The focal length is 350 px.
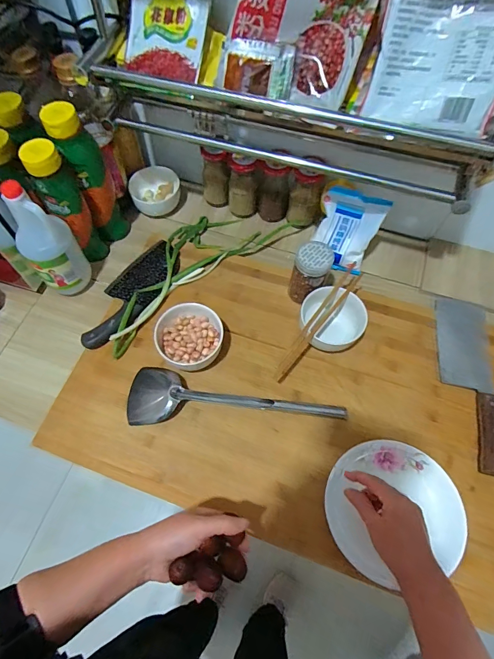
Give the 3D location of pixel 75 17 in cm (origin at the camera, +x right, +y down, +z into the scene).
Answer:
(-27.3, -48.9, 57.2)

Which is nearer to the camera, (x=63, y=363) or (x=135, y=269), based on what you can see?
(x=135, y=269)

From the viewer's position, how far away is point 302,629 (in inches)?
38.19

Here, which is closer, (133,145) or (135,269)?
(135,269)

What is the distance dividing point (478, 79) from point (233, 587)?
1.188 m

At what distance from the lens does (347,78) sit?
0.470 meters

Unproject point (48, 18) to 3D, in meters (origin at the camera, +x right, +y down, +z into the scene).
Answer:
(-0.316, -0.489, 0.570)

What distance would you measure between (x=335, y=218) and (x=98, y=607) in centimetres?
63.2

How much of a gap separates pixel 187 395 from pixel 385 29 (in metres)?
0.510

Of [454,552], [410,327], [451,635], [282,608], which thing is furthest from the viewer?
[282,608]

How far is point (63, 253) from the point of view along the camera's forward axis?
569 millimetres

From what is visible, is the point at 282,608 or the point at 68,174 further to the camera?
the point at 282,608

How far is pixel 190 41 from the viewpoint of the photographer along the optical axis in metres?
0.510

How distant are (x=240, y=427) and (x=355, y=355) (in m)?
0.222

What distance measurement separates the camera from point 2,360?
0.602 m

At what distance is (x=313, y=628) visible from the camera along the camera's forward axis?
3.171 feet

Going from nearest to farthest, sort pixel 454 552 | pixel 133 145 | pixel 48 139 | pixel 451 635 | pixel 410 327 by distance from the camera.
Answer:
pixel 451 635, pixel 454 552, pixel 48 139, pixel 410 327, pixel 133 145

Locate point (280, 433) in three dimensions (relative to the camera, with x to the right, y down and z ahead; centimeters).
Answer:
(4.9, 15.9, 53.4)

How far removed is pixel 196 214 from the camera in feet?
2.520

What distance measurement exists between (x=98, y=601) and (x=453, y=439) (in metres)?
0.508

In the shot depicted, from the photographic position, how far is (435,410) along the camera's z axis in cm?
55.2

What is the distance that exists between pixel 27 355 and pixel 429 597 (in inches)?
27.50

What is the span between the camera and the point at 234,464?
1.662 ft
